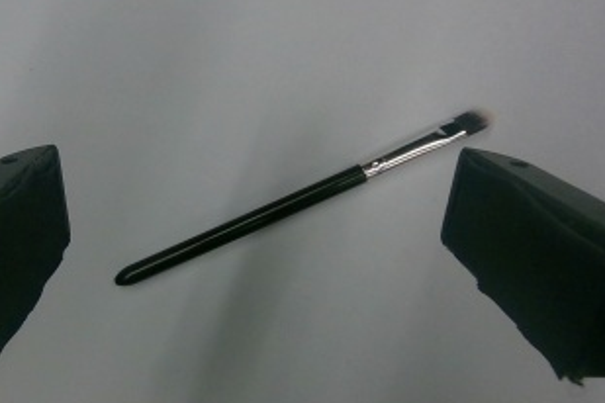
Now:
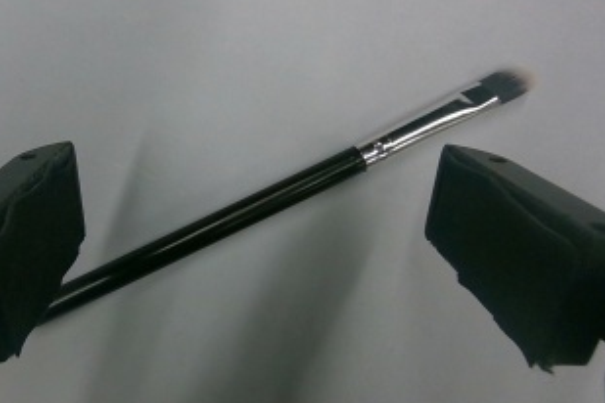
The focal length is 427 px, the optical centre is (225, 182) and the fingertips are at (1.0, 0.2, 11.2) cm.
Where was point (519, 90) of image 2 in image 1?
[481, 126]
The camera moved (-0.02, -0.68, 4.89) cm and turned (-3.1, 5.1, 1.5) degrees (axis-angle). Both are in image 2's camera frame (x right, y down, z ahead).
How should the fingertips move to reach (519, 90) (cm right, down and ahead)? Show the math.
Same point in image 1: (481, 126)
Lens distortion: small
With the camera's turn undone = (481, 126) rotated by (3.1, -5.1, -1.5) degrees = (432, 100)
Disparity in x = 432 - 519 = -87 px
Pixels from centre = 432 - 225 = 207 px
Depth = (focal length * move right - pixels from centre * move ahead) / disparity = (427 * (-0.02) - 207 * 4.89) / (-87) = (-8.54 - 1012.23) / (-87) = -1020.77 / (-87) = 11.7 cm
Right of the camera = (x - centre x) * depth / focal length = (519 - 225) * 11.7 / 427 = 8.1 cm
Down from the camera = (y - centre y) * depth / focal length = (90 - 182) * 11.7 / 427 = -2.5 cm
Offset = (right, down, depth) - fingertips = (8.1, -2.5, 11.7) - (1.0, 0.2, 11.2) = (7.1, -2.7, 0.5) cm
If I closed now, would that point be between the fingertips? no
